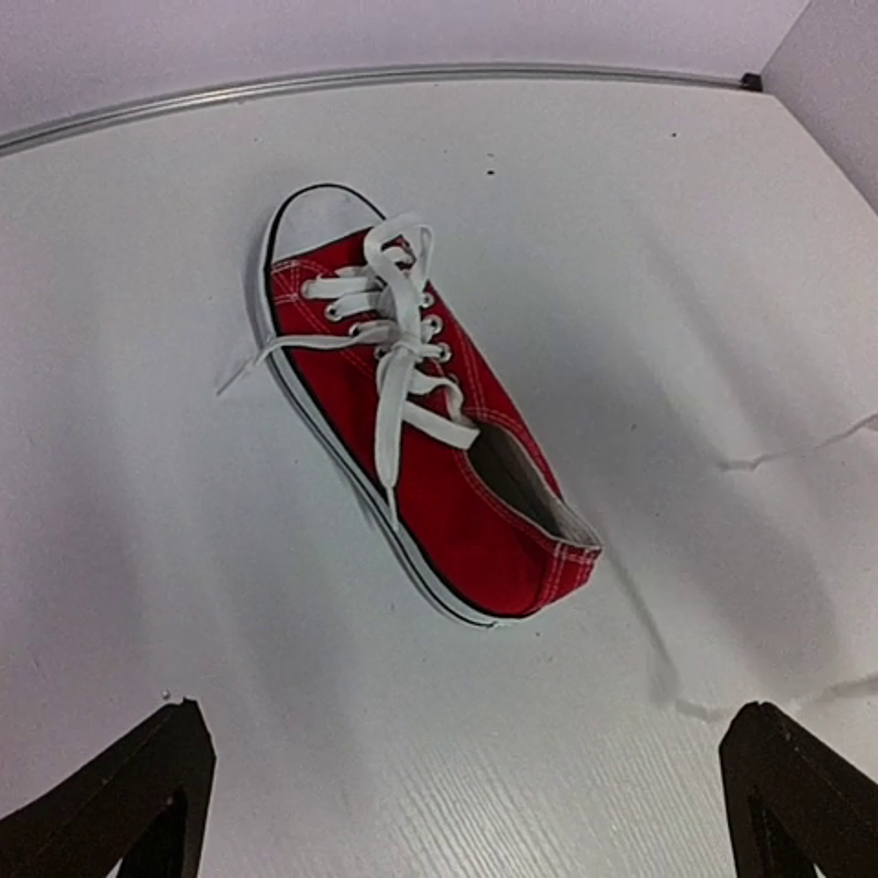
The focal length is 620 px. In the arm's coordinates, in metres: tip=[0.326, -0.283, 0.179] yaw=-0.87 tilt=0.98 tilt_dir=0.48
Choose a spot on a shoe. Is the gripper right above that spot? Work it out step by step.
Shoe: at (476, 516)
Going straight down, the gripper lands at: (354, 738)
Error right in the image ≈ 0.040 m
Error up in the image ≈ 0.091 m
Image right, in the arm's axes = (cos(yaw), sin(yaw)) = (cos(-0.87), sin(-0.87)) = (0.645, -0.764)
Image up, in the arm's axes = (-sin(yaw), cos(yaw)) = (0.764, 0.645)
Move = error right * image right + error up * image up = 0.040 * (0.645, -0.764) + 0.091 * (0.764, 0.645) = (0.095, 0.028) m
Target = tip + move = (0.326, -0.283) + (0.095, 0.028) = (0.421, -0.255) m
Distance to move = sqrt(0.095^2 + 0.028^2) = 0.099 m
Lined up (within 0.02 m)? 0.099 >= 0.02, so no
